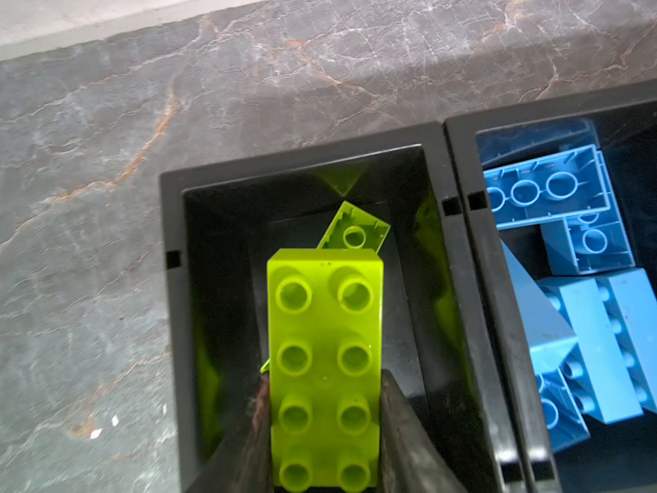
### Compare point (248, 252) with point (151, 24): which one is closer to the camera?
point (248, 252)

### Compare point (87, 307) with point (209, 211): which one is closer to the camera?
point (209, 211)

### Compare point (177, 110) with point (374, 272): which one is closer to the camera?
point (374, 272)

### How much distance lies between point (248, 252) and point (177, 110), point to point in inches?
4.6 inches

